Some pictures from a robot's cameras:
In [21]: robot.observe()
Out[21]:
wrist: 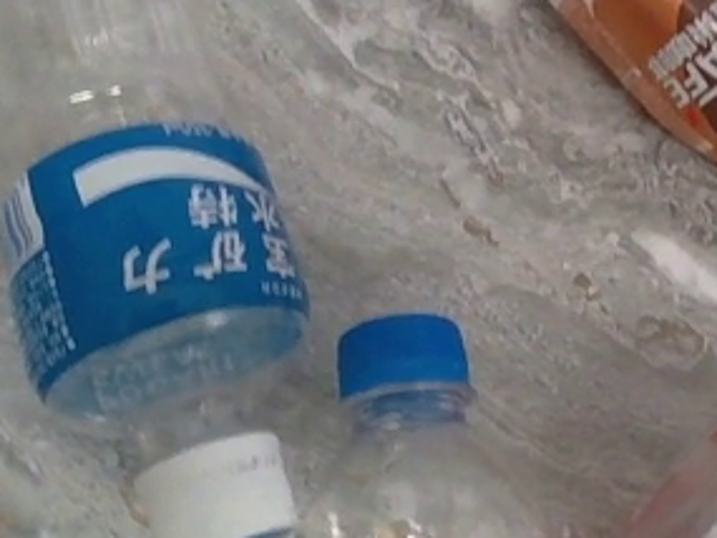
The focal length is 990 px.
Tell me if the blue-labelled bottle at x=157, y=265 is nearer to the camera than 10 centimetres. No
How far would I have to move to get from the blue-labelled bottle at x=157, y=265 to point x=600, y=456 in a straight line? ~13.4 centimetres
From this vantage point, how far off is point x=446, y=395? It's 22.3 centimetres away.
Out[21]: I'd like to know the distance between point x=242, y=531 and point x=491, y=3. 20.3 centimetres
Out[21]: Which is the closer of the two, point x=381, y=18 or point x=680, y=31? It looks like point x=680, y=31 is nearer.
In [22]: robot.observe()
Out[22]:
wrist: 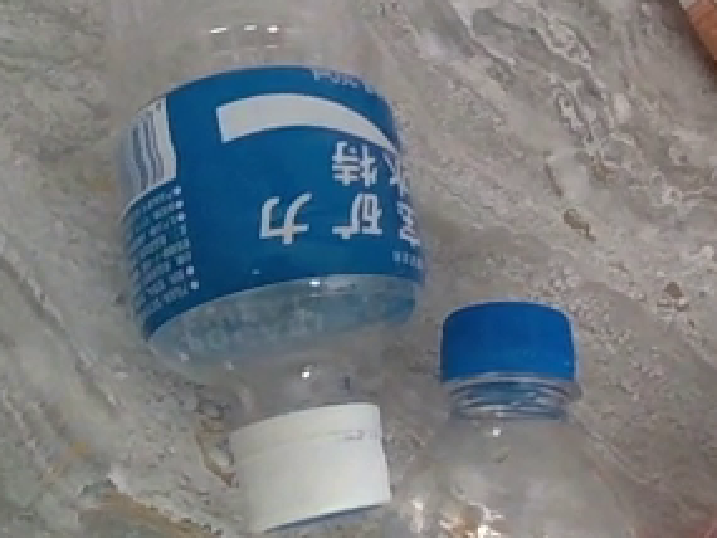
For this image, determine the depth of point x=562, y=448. About 20.3 centimetres.
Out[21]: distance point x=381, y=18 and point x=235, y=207 I get 12.9 centimetres.
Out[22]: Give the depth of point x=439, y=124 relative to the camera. Somewhere near 28.2 centimetres.
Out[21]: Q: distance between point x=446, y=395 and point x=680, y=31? Roughly 13.1 centimetres.
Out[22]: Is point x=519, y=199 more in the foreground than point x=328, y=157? No
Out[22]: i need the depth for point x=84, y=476 I'd say 22.7 centimetres.
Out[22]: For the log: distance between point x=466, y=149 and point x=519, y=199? I get 2.1 centimetres.
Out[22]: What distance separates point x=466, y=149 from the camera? The depth is 28.1 centimetres.
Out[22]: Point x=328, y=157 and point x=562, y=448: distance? ~7.6 centimetres
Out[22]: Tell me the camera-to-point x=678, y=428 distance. Roughly 26.6 centimetres.
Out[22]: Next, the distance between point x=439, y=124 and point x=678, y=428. That's roughly 10.7 centimetres.
